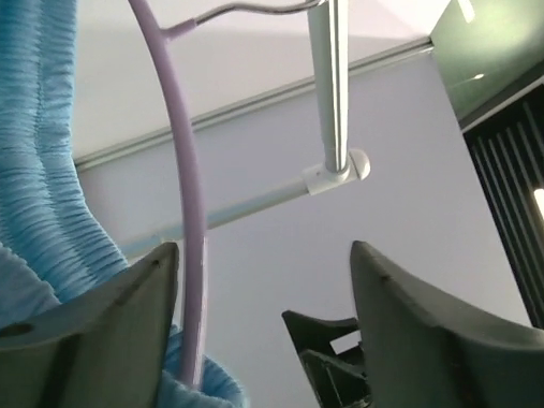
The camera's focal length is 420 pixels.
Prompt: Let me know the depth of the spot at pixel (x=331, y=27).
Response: 19.9 centimetres

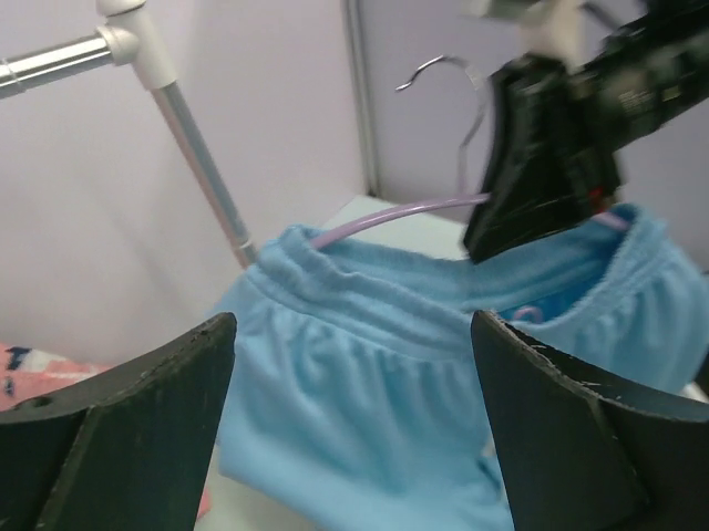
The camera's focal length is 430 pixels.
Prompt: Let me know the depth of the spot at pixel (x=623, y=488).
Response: 6.6 centimetres

